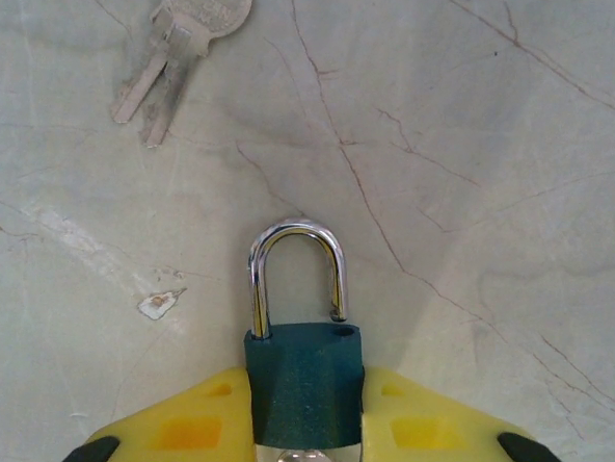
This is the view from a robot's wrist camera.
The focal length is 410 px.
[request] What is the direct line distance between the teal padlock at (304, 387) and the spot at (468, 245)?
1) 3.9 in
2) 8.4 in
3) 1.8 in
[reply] 3) 1.8 in
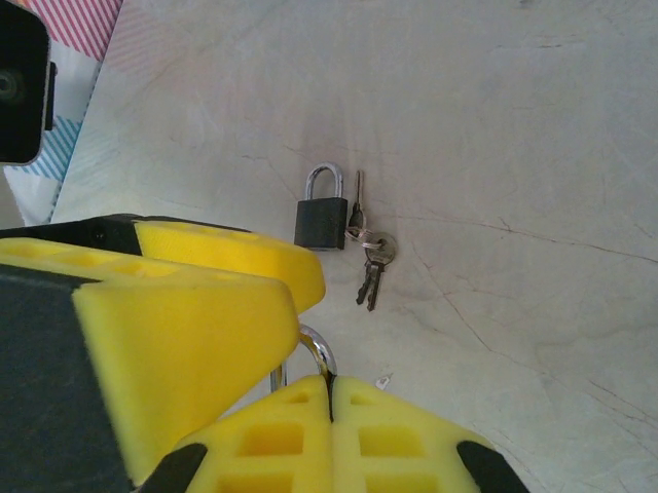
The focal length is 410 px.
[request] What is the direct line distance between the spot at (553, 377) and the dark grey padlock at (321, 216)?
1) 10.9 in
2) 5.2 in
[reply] 2) 5.2 in
